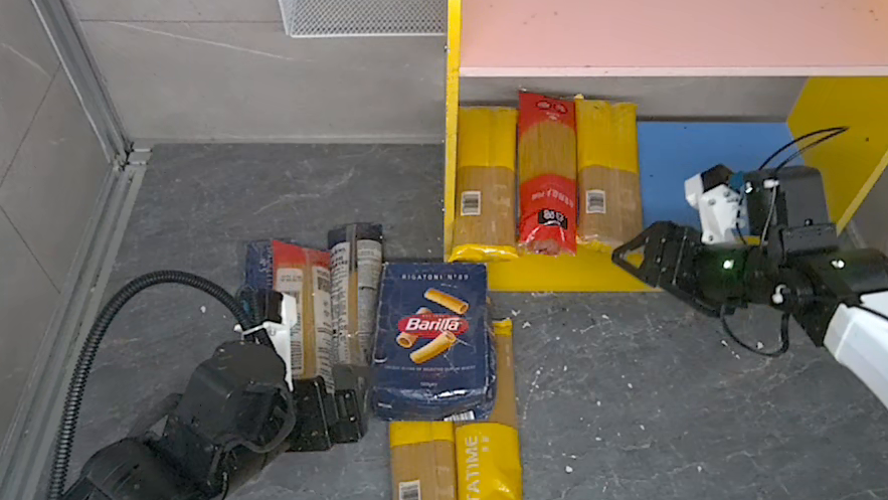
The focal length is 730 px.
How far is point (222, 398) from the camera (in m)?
0.511
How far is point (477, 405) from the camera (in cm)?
87.0
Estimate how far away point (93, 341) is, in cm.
51.6
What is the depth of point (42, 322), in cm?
106.4
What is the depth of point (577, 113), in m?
1.048
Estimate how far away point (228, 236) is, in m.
1.110
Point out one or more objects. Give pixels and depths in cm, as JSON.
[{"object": "yellow spaghetti pack top", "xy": [486, 140], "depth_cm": 100.0}]
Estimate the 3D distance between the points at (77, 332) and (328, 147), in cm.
46.7
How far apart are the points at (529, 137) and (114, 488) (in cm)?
67.6
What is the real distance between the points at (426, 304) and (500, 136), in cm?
25.2
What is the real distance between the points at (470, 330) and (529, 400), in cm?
12.7
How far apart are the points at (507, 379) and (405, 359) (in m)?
0.144
